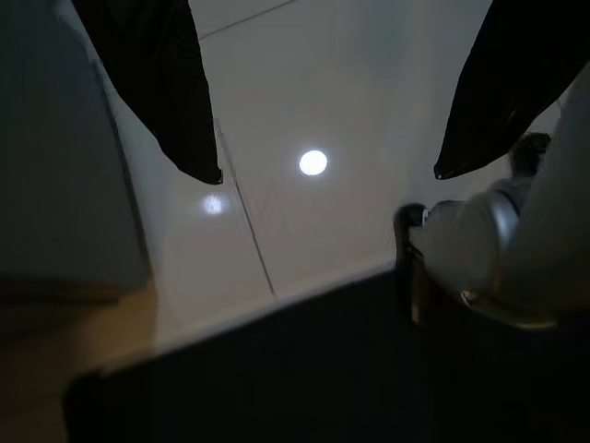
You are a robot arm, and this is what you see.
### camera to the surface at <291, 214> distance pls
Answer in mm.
650

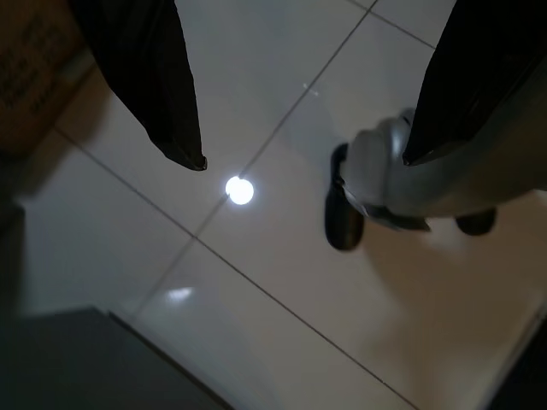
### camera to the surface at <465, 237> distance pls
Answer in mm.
595

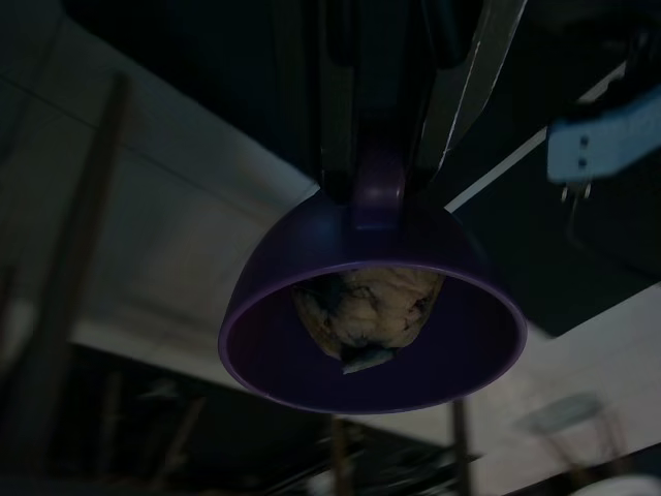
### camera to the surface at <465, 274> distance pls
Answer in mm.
86

